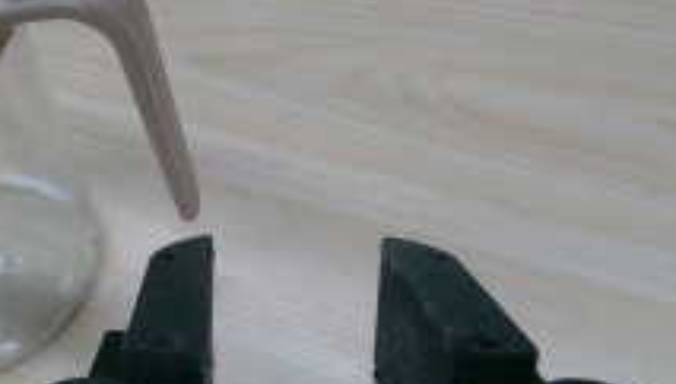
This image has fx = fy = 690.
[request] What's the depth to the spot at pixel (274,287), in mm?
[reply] The spot at pixel (274,287) sits about 186 millimetres away.
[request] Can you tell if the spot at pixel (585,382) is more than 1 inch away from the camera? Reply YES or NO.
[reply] YES
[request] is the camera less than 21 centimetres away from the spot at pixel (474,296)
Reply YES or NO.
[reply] YES
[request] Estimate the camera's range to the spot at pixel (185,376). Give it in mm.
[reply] Estimated at 71 millimetres.
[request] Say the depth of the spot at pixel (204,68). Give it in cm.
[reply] The depth is 25.5 centimetres.
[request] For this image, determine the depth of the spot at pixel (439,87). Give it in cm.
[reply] 24.5 centimetres from the camera.
